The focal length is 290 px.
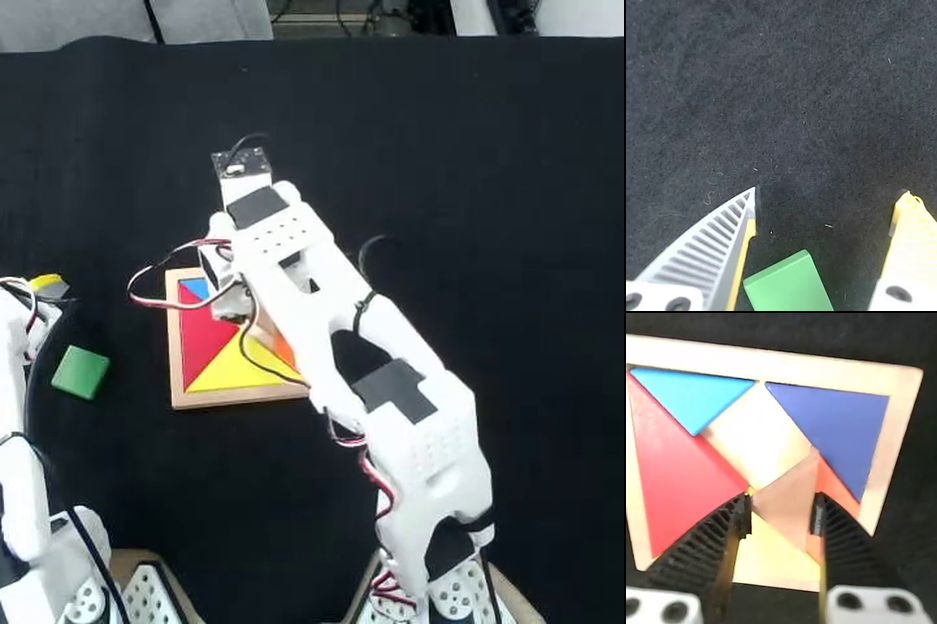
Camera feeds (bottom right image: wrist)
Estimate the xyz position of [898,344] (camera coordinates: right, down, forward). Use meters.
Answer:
(0.044, -0.046, 0.111)

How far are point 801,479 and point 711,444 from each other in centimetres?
4.5

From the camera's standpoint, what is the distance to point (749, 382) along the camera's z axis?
115 mm

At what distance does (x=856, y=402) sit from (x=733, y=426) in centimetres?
5.1

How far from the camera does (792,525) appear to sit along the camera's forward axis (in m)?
0.121

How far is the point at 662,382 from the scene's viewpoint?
114mm

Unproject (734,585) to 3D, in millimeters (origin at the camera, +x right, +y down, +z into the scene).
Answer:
(-27, 68, 172)

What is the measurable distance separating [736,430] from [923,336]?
0.080 meters

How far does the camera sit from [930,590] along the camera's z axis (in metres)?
0.171

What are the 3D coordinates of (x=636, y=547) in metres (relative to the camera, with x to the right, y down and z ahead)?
(-0.074, 0.041, 0.151)

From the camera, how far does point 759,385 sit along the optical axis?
0.385ft

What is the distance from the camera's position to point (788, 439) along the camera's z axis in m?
0.128

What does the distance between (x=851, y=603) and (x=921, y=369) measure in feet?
0.295

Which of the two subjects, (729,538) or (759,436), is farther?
(759,436)

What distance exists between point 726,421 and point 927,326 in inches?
3.34

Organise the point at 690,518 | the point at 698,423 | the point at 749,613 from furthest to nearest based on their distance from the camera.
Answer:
the point at 749,613 → the point at 690,518 → the point at 698,423

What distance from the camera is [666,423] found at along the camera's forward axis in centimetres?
12.1

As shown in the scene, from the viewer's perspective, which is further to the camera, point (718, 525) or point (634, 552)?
point (634, 552)

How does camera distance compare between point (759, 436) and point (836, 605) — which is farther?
point (759, 436)

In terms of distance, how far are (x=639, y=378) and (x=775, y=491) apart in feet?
0.226

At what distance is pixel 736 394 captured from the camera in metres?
0.117

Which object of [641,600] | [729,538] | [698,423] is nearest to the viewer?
[641,600]

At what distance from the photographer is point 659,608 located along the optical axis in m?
0.072
